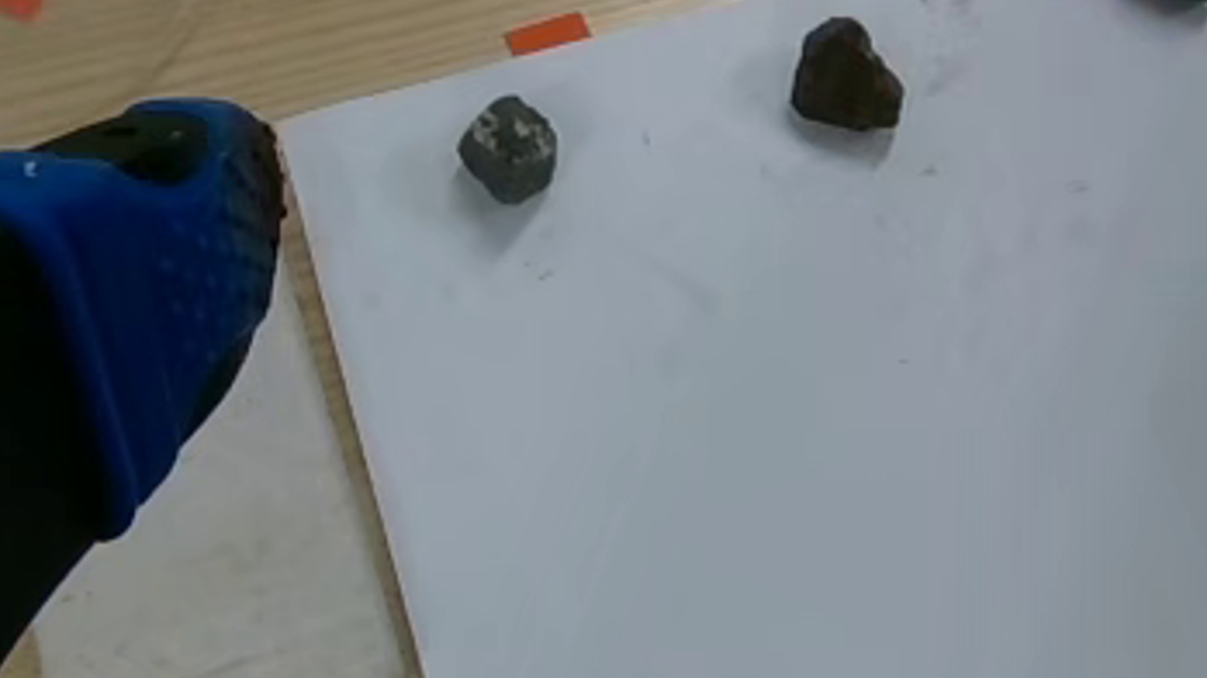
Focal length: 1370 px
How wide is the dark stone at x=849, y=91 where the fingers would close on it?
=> The breadth of the dark stone at x=849, y=91 is about 0.02 metres.
